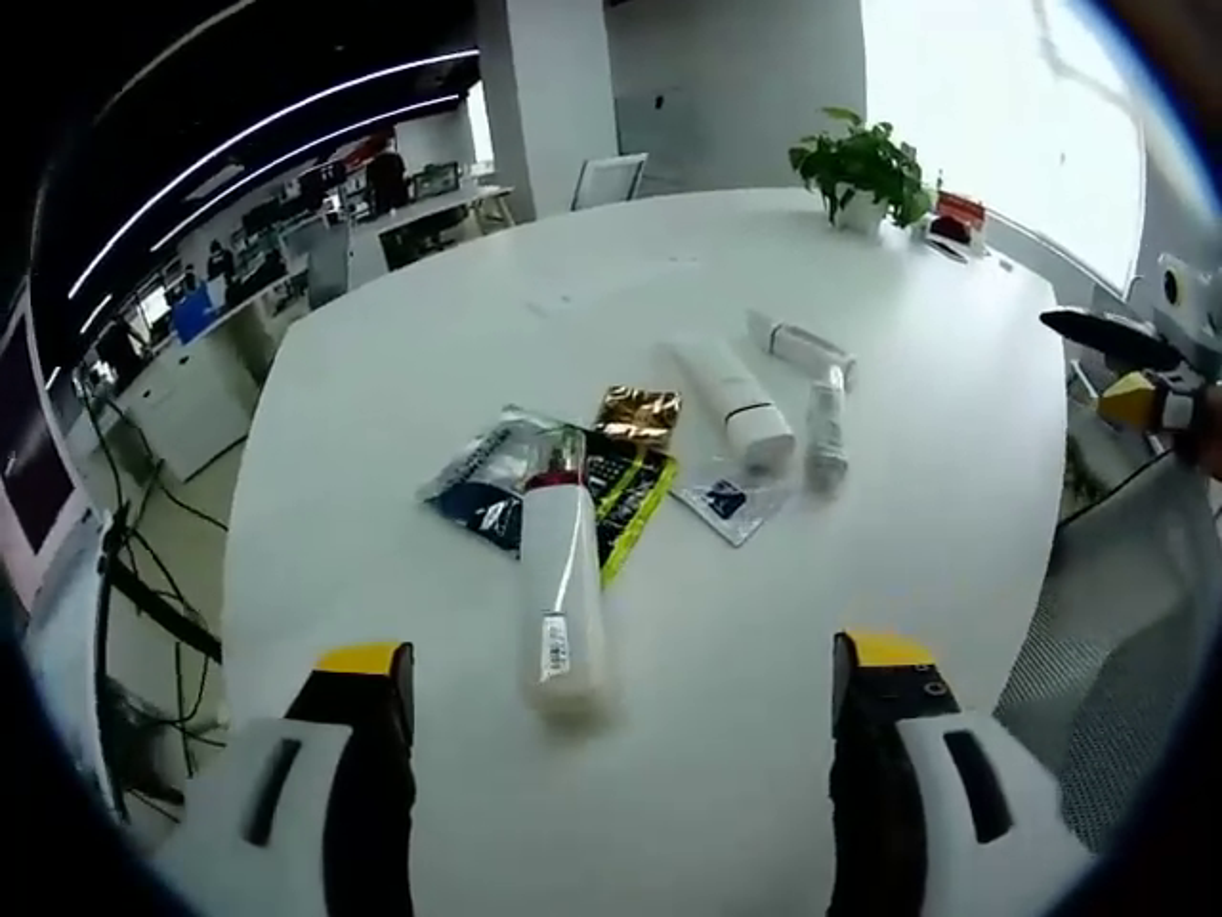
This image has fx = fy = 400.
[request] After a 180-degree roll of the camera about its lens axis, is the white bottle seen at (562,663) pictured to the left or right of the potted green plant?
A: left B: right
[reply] B
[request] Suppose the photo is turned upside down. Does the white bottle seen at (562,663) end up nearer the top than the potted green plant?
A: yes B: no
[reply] A
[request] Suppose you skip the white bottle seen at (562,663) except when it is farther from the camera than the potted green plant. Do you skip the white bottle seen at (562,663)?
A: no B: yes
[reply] B
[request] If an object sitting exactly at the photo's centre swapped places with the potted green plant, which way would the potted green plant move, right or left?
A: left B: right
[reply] A
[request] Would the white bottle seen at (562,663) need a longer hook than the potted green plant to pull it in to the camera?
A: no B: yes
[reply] A
